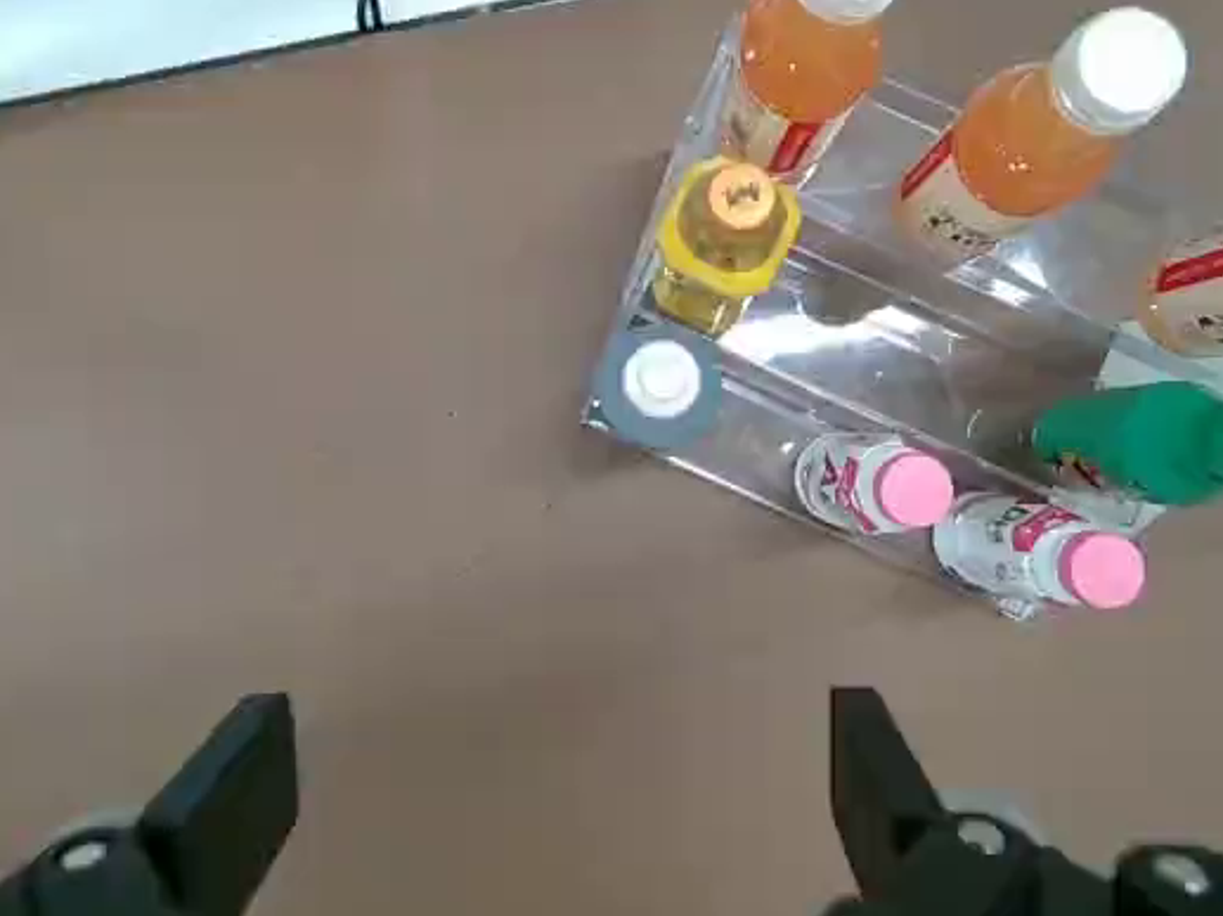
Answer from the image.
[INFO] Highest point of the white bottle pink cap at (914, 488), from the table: 8 inches
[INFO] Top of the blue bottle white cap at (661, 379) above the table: 9 inches
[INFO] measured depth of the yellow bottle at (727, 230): 15 inches
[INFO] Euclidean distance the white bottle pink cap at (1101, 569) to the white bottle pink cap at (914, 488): 4 inches
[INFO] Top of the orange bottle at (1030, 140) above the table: 15 inches
